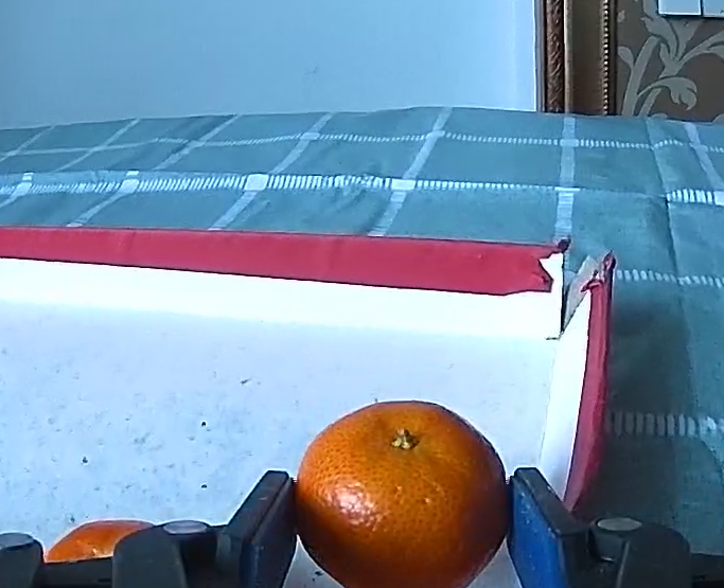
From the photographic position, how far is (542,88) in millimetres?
753

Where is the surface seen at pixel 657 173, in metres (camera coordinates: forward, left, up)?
(0.441, -0.173, 0.072)

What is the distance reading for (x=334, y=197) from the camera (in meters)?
0.437

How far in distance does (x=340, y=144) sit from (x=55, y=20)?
474 millimetres

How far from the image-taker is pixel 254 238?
0.300 meters

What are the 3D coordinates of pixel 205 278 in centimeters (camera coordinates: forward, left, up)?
(30.7, 6.1, 0.6)

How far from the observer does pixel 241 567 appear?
97 mm

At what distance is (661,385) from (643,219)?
0.146m

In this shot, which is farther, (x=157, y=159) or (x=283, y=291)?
(x=157, y=159)

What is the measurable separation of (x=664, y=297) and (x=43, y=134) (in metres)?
0.550

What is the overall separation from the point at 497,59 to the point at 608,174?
42.0 centimetres

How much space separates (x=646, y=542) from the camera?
87mm

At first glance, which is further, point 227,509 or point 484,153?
point 484,153

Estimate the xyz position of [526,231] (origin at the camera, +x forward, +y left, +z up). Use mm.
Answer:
(374, -78, 30)

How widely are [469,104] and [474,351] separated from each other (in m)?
0.618

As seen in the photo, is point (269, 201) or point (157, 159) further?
point (157, 159)

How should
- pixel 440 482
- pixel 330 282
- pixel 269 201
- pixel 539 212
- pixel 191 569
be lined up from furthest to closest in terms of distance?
1. pixel 269 201
2. pixel 539 212
3. pixel 330 282
4. pixel 440 482
5. pixel 191 569

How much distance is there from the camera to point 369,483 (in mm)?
125

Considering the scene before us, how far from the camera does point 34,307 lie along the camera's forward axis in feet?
1.073

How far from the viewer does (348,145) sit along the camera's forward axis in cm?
52.6

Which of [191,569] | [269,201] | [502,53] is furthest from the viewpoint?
[502,53]

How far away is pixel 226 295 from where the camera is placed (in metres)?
0.305

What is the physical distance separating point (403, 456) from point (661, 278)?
227 mm
